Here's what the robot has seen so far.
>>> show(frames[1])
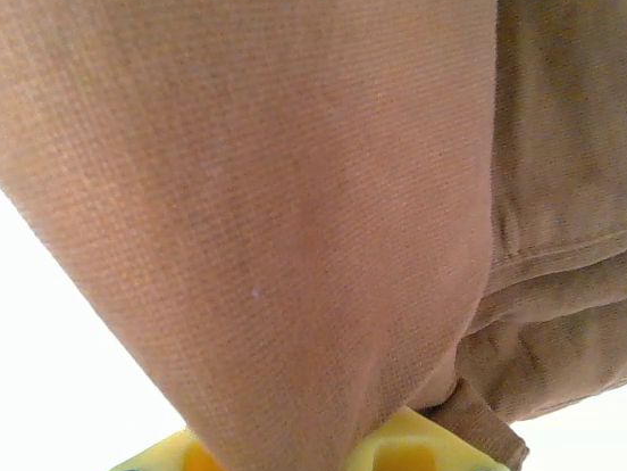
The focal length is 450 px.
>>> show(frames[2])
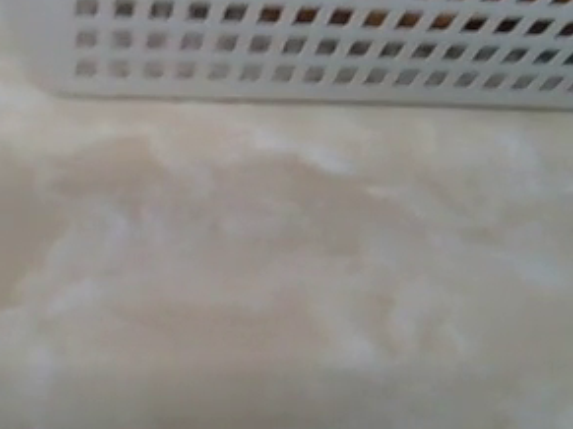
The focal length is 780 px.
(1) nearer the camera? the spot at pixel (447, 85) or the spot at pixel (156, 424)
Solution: The spot at pixel (156, 424).
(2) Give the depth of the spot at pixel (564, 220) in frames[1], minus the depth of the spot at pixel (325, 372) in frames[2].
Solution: -105 mm.
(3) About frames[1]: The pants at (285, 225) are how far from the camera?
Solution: Approximately 55 mm.
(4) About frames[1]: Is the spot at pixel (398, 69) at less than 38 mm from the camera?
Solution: No.
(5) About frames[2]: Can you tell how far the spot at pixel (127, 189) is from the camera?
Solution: Approximately 238 mm.
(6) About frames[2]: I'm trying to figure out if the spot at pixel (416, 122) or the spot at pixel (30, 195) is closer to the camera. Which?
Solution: The spot at pixel (30, 195).
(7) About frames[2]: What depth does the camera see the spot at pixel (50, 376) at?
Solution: Approximately 190 mm.
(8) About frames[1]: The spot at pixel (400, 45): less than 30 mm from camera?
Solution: No.
